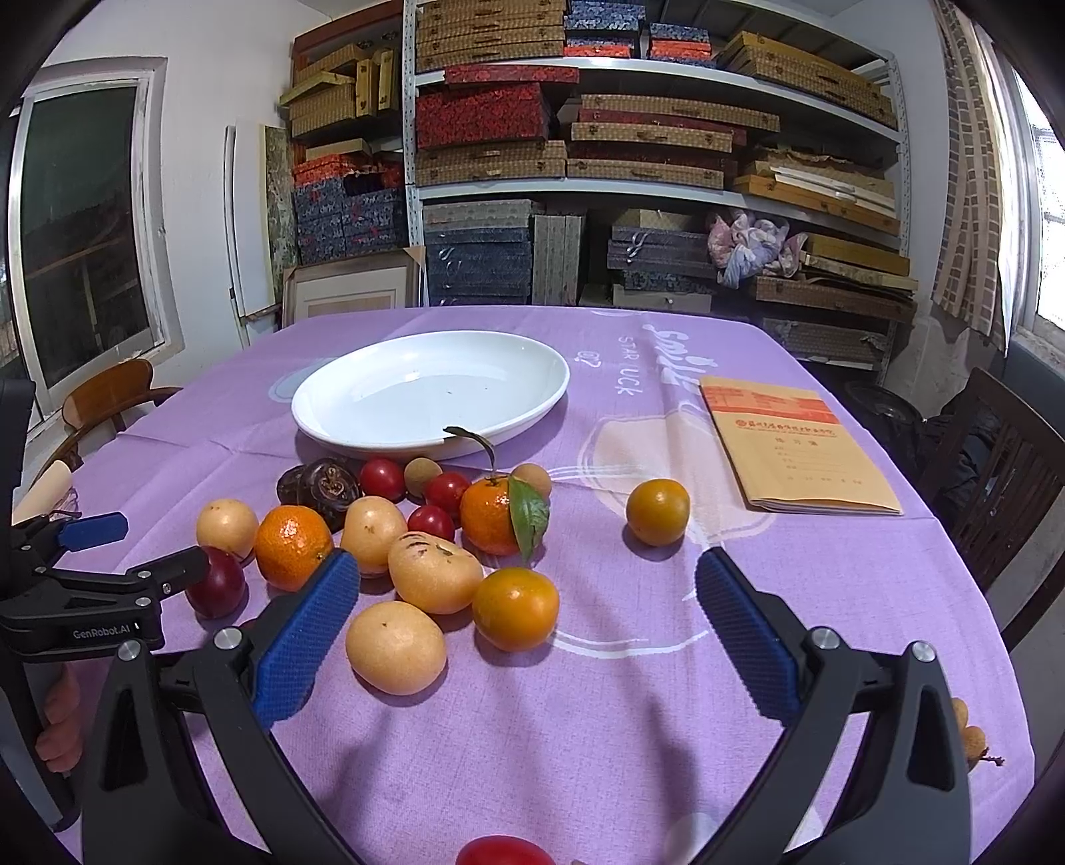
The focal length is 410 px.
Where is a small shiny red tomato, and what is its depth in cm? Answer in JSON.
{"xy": [430, 518], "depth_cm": 21.5}
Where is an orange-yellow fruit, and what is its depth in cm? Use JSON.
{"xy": [293, 539], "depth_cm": 17.9}
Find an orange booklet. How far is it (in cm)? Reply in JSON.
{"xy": [793, 454], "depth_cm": 28.4}
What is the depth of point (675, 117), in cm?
99.9
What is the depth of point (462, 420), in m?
0.34
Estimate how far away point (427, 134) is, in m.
1.05
